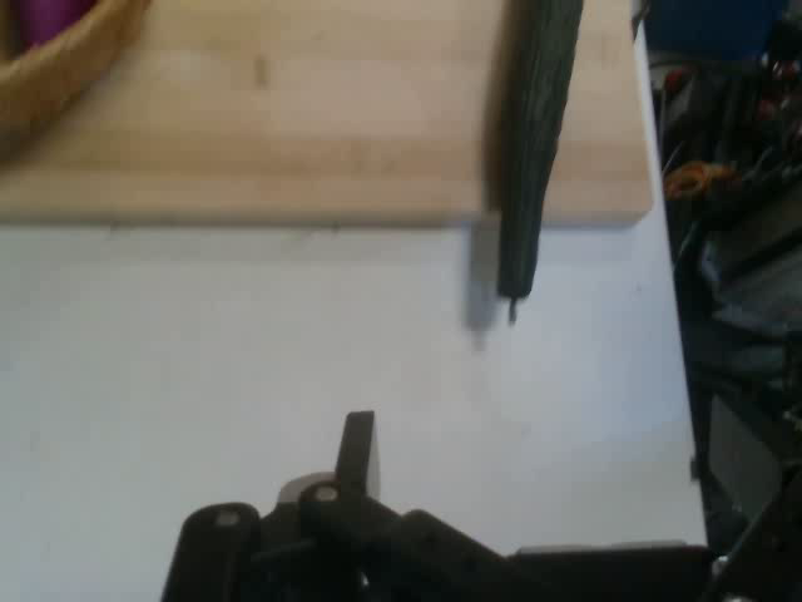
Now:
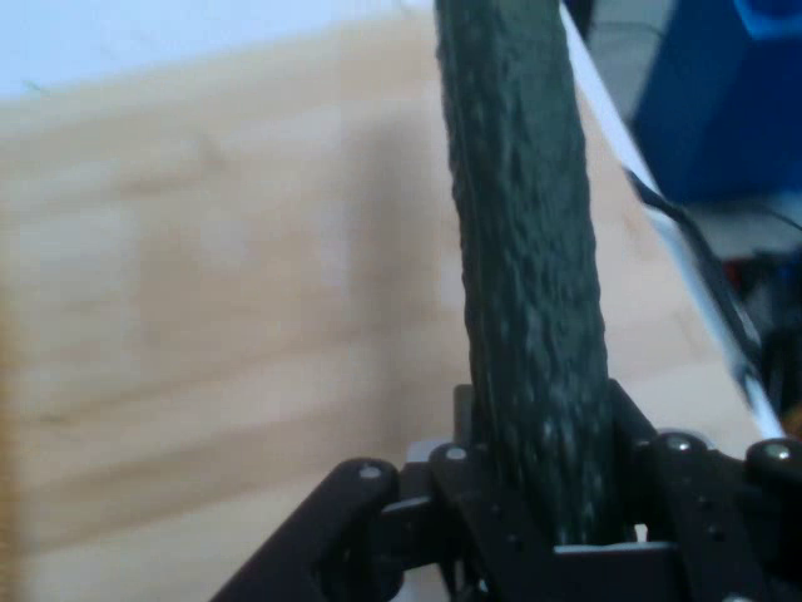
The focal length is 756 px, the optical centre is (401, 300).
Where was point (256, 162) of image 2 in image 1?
out of view
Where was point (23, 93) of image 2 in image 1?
out of view
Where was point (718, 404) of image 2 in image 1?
[610, 29]
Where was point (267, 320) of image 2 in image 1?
out of view
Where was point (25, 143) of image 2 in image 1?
out of view
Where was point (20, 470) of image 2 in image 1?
out of view
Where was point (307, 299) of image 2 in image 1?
out of view
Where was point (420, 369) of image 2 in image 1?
out of view
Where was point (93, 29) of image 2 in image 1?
out of view
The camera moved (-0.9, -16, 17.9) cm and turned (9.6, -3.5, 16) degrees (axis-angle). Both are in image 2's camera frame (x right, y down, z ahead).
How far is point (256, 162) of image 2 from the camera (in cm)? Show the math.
In image 1: out of view, so can't triangulate
Depth by eye ≈ 35.1 cm
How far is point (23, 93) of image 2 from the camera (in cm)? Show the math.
In image 1: out of view, so can't triangulate
Depth by eye ≈ 36.7 cm
